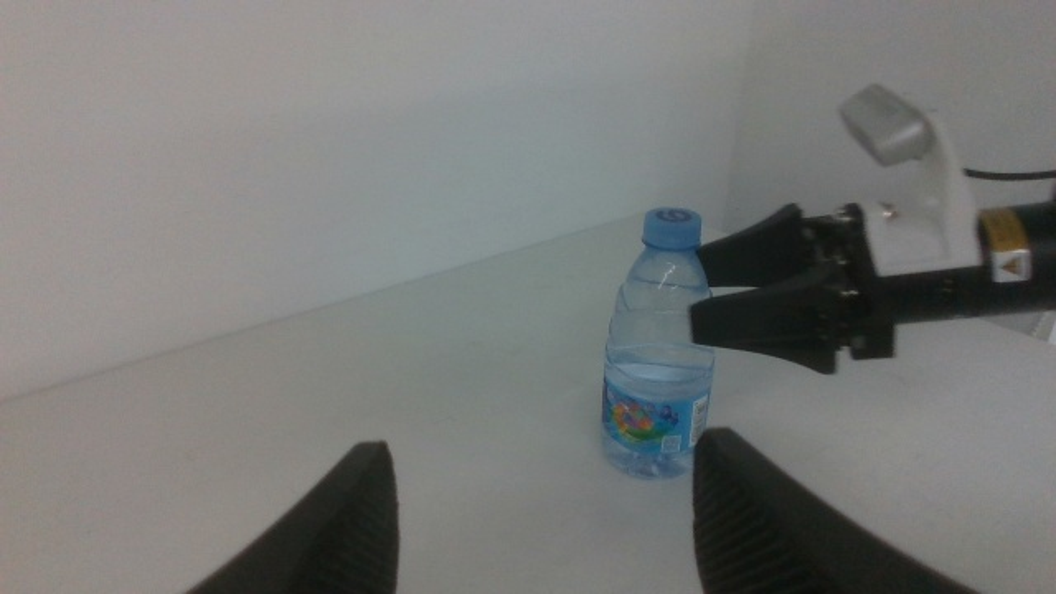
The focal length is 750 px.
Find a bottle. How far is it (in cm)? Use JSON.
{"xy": [657, 365], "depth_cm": 43.6}
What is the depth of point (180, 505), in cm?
45.2
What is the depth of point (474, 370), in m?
0.603
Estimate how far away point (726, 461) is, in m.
0.103
